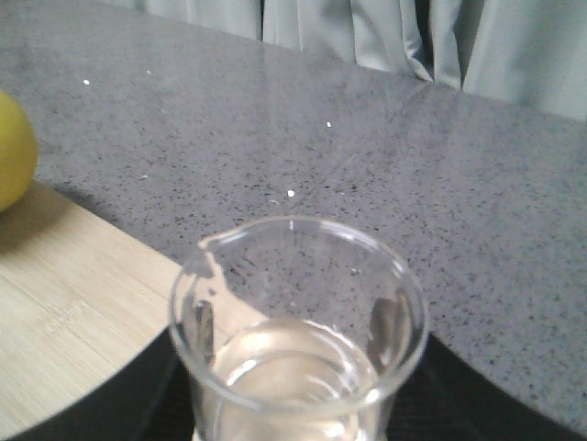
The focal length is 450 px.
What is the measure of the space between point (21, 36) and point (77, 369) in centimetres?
48.0

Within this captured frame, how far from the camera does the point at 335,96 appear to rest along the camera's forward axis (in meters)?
0.399

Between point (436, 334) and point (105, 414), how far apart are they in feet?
0.520

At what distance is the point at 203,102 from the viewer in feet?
1.246

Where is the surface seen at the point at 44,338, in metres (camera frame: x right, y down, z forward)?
(-0.092, 0.047, 0.165)

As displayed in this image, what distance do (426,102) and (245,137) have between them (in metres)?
0.170

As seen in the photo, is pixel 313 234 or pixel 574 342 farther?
pixel 574 342

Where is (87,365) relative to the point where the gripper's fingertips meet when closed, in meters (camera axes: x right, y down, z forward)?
(-0.073, 0.022, 0.040)

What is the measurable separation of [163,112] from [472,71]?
273 mm

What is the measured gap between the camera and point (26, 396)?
148 mm

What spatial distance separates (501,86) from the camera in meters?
0.402

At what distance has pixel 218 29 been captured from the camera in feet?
1.787

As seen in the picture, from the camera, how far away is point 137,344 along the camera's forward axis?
6.49 inches

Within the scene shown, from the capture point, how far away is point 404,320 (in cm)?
9.6

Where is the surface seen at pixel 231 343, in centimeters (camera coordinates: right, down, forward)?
(-1.6, 3.2, 10.9)

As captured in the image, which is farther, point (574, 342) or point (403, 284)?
point (574, 342)

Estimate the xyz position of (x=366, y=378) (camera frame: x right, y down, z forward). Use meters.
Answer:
(0.017, 0.041, 0.109)

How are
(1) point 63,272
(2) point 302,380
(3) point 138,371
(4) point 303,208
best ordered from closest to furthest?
1. (3) point 138,371
2. (2) point 302,380
3. (1) point 63,272
4. (4) point 303,208

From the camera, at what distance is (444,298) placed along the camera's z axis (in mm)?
214

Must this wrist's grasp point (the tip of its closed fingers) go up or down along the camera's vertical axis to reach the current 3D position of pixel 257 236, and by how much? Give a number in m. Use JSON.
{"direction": "up", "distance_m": 0.026}

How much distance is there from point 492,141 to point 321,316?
0.285m

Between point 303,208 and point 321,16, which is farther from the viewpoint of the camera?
point 321,16

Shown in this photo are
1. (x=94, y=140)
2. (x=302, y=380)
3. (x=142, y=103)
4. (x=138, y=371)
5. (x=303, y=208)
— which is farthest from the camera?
(x=142, y=103)

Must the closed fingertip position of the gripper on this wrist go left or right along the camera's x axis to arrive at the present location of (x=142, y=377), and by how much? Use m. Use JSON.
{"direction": "left", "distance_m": 0.027}

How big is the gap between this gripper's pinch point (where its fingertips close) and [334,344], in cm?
1.0

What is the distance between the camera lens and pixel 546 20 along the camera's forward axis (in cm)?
36.8

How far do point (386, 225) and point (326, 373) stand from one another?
0.500 ft
